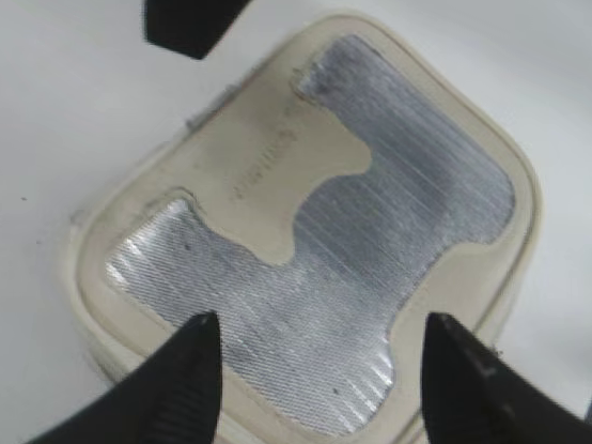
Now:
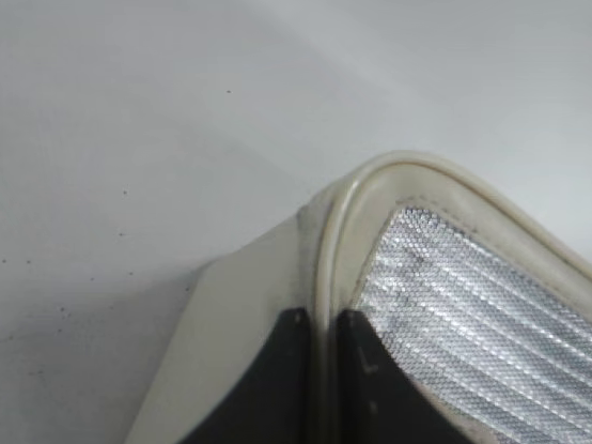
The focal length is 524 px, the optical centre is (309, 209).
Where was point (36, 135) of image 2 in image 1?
[190, 74]
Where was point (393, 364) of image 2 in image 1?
on the gripper
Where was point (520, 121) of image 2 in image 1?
[544, 129]
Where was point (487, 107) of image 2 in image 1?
[514, 115]
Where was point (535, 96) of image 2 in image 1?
[562, 115]
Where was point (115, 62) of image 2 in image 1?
[244, 44]
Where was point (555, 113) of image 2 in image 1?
[579, 130]
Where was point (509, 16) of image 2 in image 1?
[548, 57]
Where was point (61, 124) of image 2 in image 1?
[205, 71]
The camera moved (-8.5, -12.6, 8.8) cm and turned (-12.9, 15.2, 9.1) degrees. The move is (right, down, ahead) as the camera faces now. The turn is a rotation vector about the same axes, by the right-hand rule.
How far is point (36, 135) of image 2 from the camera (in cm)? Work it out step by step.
Match in image 1: (190, 74)
Lens distortion: small
Corrected for the turn = (190, 74) rotated by (12.9, -15.2, -9.1) degrees = (-25, -49)
Shift in y = -49 − 135 = -184 px
Pixels from centre = -49 − 209 = -258 px
Depth = (focal length × move down − pixels from centre × move ahead) ÷ shift = (524 × (-12.6) − (-258) × 8.8) ÷ (-184) = (-6602.4 − (-2270.4)) ÷ (-184) = -4332 ÷ (-184) = 23.5 cm
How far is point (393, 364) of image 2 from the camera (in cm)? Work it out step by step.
Match in image 1: it moves with the camera, so can't triangulate
Depth by eye ≈ 9.3 cm
